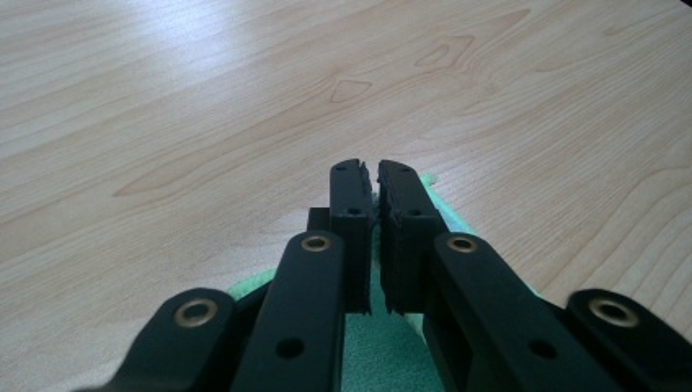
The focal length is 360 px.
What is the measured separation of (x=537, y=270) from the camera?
17.8 cm

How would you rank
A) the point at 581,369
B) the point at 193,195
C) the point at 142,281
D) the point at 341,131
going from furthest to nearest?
1. the point at 341,131
2. the point at 193,195
3. the point at 142,281
4. the point at 581,369

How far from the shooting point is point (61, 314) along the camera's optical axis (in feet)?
0.467

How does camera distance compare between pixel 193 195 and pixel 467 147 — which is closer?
pixel 193 195

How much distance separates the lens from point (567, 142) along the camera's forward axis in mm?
222

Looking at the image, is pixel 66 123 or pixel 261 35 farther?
pixel 261 35

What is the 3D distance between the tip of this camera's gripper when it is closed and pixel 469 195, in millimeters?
107

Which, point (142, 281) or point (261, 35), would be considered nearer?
point (142, 281)

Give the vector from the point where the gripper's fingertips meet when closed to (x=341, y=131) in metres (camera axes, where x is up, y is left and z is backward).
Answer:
(0.033, 0.007, -0.097)

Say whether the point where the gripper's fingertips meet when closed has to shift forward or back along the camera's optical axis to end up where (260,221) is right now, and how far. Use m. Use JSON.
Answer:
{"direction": "forward", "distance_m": 0.064}

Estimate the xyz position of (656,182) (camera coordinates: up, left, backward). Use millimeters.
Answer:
(9, -191, -215)

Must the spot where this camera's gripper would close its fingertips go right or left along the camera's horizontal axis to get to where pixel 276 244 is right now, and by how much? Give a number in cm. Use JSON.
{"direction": "left", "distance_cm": 3.8}

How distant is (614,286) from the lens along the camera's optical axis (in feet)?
0.585

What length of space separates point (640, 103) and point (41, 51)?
0.390 meters

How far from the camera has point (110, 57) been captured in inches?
8.29

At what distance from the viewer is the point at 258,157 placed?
189 mm

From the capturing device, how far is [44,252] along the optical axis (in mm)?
153

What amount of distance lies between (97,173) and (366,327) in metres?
0.149

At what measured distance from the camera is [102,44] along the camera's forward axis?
0.214 meters

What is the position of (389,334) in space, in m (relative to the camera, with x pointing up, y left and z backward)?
(-0.057, -0.018, -0.145)

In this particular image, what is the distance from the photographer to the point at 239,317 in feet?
0.213

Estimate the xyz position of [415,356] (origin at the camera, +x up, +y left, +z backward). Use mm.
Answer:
(-64, -28, -140)

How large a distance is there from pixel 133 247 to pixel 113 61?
12.3cm

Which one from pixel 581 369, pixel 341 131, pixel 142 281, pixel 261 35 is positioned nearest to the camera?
pixel 581 369

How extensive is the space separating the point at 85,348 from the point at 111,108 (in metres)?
0.124

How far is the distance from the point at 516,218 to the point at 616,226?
0.059 m

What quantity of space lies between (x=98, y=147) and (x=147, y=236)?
59 mm
